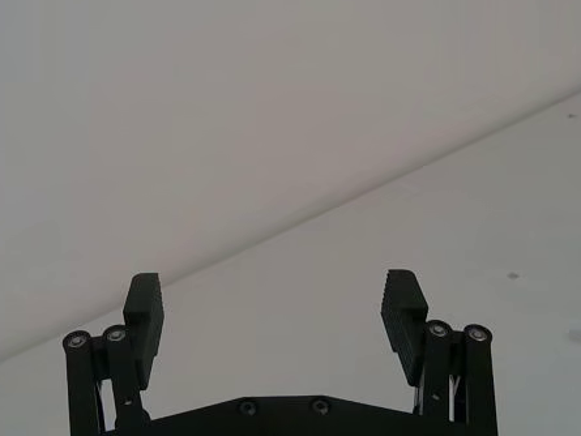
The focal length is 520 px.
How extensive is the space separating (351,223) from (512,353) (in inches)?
6.42

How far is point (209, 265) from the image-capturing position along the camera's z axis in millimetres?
405

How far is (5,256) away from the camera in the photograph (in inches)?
12.58

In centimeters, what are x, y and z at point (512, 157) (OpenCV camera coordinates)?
(19.6, -5.4, 47.1)

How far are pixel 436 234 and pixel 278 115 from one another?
149 mm

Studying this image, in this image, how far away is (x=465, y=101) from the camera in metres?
0.486

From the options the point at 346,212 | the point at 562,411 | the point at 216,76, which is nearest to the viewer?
the point at 562,411

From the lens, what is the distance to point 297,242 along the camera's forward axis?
16.30 inches

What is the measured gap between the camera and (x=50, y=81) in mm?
290

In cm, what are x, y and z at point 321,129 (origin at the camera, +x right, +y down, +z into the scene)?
(2.4, -6.9, 41.1)

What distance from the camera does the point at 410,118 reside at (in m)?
0.457

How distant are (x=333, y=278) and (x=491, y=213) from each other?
13.8 centimetres

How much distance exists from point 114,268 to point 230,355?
110 mm

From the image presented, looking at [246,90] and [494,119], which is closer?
[246,90]

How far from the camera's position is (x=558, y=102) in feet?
1.818

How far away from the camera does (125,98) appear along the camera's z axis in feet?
1.041

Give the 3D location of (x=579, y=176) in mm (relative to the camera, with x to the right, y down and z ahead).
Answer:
(232, -33, 429)

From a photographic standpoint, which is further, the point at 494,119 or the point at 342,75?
the point at 494,119

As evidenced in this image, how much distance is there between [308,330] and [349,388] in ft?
0.167

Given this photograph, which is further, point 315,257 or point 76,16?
point 315,257

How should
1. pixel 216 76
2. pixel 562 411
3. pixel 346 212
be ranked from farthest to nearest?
1. pixel 346 212
2. pixel 216 76
3. pixel 562 411

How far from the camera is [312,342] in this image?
1.075ft
